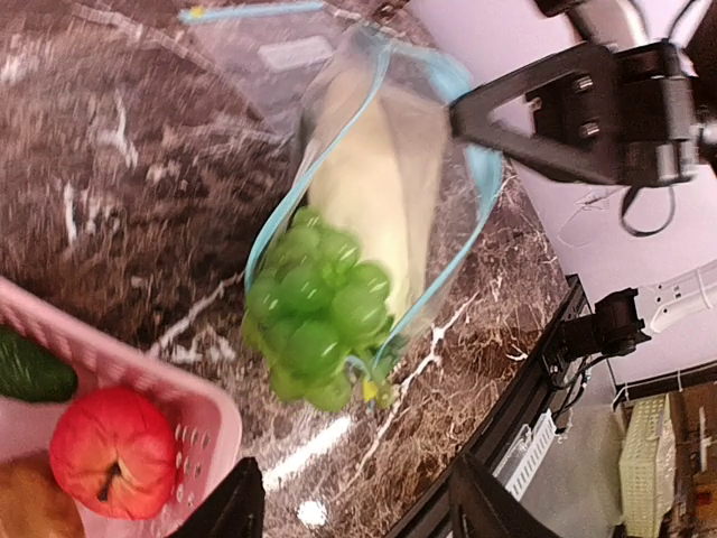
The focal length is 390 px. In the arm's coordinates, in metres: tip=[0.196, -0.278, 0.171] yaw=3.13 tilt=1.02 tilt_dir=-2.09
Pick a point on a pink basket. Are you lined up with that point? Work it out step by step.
Pink basket: at (203, 414)
Spot straight below the gripper: (196, 444)
Error right in the image ≈ -0.015 m
Error up in the image ≈ 0.018 m
Image right, in the arm's axes = (cos(yaw), sin(yaw)) = (cos(3.13), sin(3.13)) = (-1.000, 0.012)
Image up, in the arm's axes = (-sin(yaw), cos(yaw)) = (-0.012, -1.000)
Move = error right · image right + error up · image up = -0.015 · (-1.000, 0.012) + 0.018 · (-0.012, -1.000) = (0.015, -0.018) m
Goal = tip + move = (0.196, -0.278) + (0.015, -0.018) = (0.211, -0.296) m
Distance to move = √(0.015² + (-0.018)²) = 0.023 m
Lined up (within 0.02 m)? 0.023 ≥ 0.02, so no
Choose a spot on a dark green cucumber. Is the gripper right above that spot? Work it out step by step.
Dark green cucumber: at (34, 376)
Spot straight below the gripper: (196, 444)
Error right in the image ≈ -0.099 m
Error up in the image ≈ 0.024 m
Image right, in the arm's axes = (cos(yaw), sin(yaw)) = (cos(3.13), sin(3.13)) = (-1.000, 0.012)
Image up, in the arm's axes = (-sin(yaw), cos(yaw)) = (-0.012, -1.000)
Move = error right · image right + error up · image up = -0.099 · (-1.000, 0.012) + 0.024 · (-0.012, -1.000) = (0.099, -0.025) m
Goal = tip + move = (0.196, -0.278) + (0.099, -0.025) = (0.295, -0.303) m
Distance to move = √(0.099² + (-0.025)²) = 0.102 m
Lined up (within 0.02 m)? 0.102 ≥ 0.02, so no
